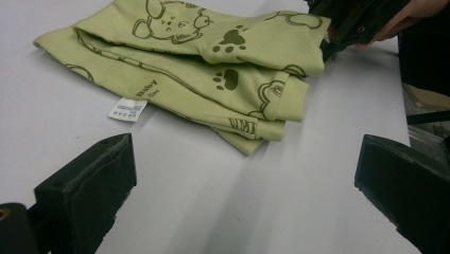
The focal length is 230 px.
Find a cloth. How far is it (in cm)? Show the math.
Pixel: (212, 68)
Edges: (45, 50), (303, 79)
Size in the image = √((303 - 45)² + (79 - 50)²) = 260 px
True size ≈ 22.4 cm
Distance = focal length × true size / size in the image = 230 × 22.4 / 260 = 19.8 cm
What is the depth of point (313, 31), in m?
0.214
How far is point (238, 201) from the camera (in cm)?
15.7
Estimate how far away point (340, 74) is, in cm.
27.5
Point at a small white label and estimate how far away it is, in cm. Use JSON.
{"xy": [127, 109], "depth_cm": 18.0}
